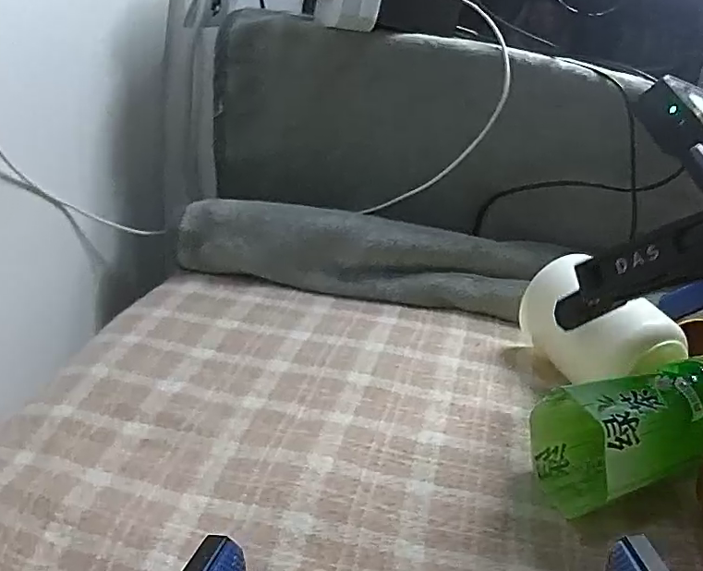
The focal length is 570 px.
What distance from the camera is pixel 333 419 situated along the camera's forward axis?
0.936 feet

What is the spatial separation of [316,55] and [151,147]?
0.525 feet

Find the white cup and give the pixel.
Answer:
(576, 333)

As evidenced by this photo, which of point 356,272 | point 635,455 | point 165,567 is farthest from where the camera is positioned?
point 356,272

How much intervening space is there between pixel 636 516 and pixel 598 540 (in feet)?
0.101

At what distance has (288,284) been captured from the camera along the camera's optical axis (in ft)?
1.366

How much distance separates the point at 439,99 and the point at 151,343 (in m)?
0.261

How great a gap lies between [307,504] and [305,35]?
13.29 inches

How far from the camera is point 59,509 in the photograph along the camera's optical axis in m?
0.212

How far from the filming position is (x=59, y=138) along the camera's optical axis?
1.133 feet

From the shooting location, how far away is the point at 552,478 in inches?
9.49

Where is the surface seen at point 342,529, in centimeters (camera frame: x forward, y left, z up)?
(21.8, 0.5, -9.9)

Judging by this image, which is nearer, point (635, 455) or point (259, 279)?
point (635, 455)

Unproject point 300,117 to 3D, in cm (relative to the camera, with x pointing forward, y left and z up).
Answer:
(43.5, 4.2, 13.3)

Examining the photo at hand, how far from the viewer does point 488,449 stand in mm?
273

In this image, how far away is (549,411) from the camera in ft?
0.802

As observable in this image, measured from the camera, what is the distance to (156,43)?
42.7cm

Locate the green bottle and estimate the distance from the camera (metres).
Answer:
(632, 434), 0.212 metres
